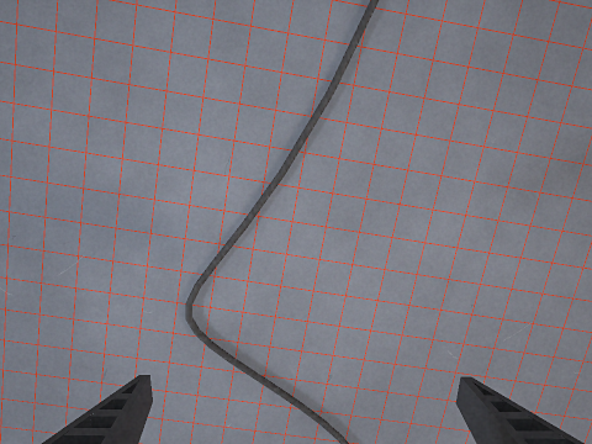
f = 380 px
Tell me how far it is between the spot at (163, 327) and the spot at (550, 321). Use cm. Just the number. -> 20.2
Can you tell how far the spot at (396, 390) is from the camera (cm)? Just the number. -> 20.7
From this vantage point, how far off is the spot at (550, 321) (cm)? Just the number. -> 20.8
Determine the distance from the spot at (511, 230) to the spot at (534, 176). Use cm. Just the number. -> 2.8
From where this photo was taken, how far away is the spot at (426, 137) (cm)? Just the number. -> 18.3
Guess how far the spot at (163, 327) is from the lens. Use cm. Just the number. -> 18.9
